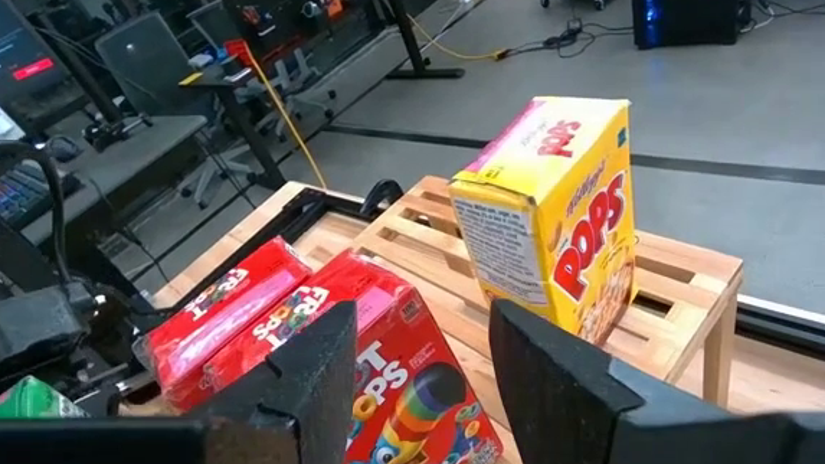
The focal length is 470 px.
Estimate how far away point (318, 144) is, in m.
3.23
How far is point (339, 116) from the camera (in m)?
3.53
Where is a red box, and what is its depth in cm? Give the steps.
Location: (185, 340)
Edge pixels: (158, 382), (302, 262)
Size in the image = sqrt((302 - 158)^2 + (382 - 262)^2) = 187 px
Physical size ≈ 6.8 cm
Distance from the camera = focal length * physical size / size in the image = 470 * 6.8 / 187 = 17.1 cm
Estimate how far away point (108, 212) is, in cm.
95.6
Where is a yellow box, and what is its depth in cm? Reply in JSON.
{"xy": [543, 189], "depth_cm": 16.7}
